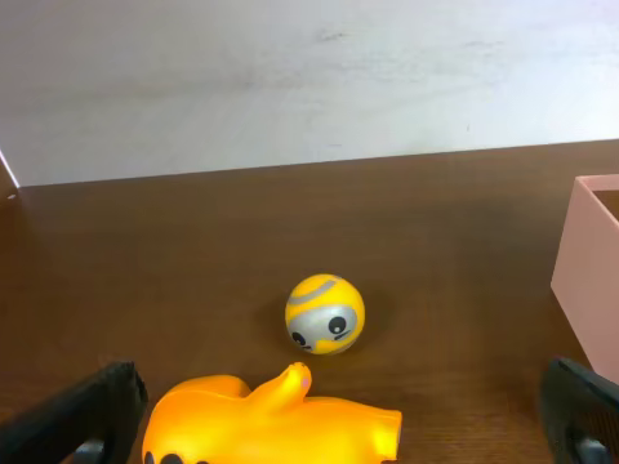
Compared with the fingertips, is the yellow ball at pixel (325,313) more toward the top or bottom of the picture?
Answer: top
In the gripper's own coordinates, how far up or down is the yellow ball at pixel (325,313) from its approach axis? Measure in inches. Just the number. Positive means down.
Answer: 4.3
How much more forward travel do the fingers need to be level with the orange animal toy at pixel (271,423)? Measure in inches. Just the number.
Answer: 3.2
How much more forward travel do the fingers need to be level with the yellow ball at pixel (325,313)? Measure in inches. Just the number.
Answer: 6.6
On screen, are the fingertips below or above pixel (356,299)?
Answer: below
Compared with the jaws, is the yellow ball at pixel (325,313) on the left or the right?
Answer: left
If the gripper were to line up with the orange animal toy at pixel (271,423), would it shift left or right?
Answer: left
